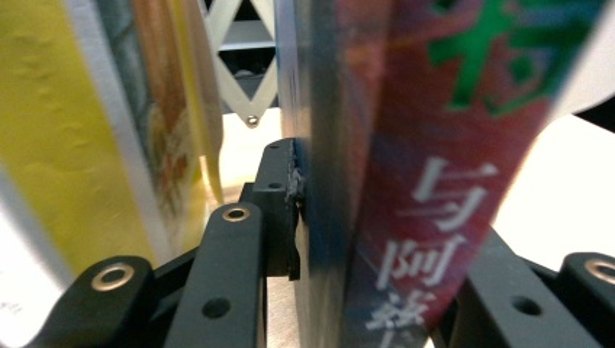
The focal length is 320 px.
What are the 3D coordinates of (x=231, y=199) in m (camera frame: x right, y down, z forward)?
(-0.058, 0.019, 0.238)

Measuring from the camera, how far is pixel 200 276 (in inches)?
2.20

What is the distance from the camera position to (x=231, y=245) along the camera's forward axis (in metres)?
0.06

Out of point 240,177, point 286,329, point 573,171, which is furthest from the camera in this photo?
point 573,171

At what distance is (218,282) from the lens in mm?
55

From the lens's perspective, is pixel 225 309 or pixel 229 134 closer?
pixel 225 309

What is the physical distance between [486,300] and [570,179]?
32.1cm

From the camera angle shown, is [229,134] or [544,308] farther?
[229,134]

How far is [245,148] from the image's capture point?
0.29 m

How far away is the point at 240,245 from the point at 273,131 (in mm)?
264

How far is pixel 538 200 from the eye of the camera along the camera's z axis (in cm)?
26.1

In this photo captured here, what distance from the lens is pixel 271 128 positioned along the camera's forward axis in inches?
12.74

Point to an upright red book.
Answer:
(406, 180)

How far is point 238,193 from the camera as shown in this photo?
0.24 m

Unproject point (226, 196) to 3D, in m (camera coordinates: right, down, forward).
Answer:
(-0.061, 0.017, 0.240)

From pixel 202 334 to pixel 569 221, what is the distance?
0.976 feet

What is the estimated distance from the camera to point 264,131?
321 mm

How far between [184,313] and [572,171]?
1.218 ft
